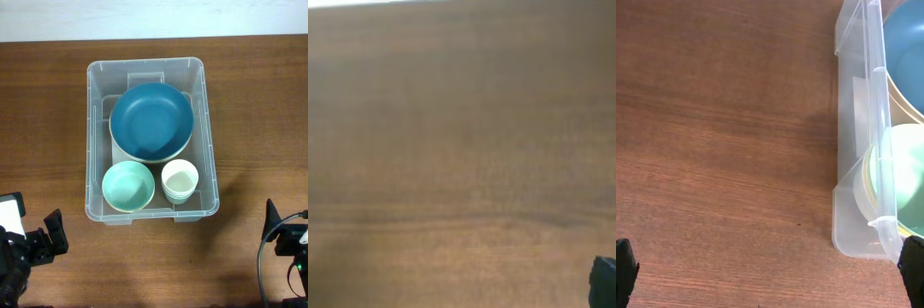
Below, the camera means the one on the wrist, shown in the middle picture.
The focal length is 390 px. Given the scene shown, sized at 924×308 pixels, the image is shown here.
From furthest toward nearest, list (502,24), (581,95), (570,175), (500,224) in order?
(502,24)
(581,95)
(570,175)
(500,224)

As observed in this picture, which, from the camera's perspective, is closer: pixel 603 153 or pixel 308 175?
pixel 308 175

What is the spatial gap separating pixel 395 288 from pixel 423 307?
0.077 feet

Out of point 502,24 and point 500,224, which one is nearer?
point 500,224

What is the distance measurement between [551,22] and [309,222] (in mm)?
430

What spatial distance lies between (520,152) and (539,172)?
0.03 m

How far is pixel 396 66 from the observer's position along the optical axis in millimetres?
467

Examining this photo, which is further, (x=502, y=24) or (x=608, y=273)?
(x=502, y=24)

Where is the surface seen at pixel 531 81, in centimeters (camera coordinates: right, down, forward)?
(7.6, -8.2, 45.9)

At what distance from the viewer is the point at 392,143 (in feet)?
1.23

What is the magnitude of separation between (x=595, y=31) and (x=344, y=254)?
1.443 feet

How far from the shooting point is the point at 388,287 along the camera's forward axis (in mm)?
276

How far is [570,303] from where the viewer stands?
0.928 feet

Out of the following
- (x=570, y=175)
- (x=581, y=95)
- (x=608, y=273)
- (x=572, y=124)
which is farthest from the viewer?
(x=581, y=95)

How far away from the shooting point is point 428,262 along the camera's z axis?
29.2cm

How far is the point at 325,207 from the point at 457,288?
0.417 feet

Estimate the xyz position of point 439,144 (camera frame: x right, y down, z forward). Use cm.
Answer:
(-2.3, -0.9, 37.9)

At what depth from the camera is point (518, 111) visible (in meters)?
0.42

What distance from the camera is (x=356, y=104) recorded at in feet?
1.35

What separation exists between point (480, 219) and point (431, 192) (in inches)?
1.84

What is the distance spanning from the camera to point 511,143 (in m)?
0.39

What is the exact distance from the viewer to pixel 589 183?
0.36m

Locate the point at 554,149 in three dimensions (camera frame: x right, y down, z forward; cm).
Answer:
(8.4, -0.4, 38.5)
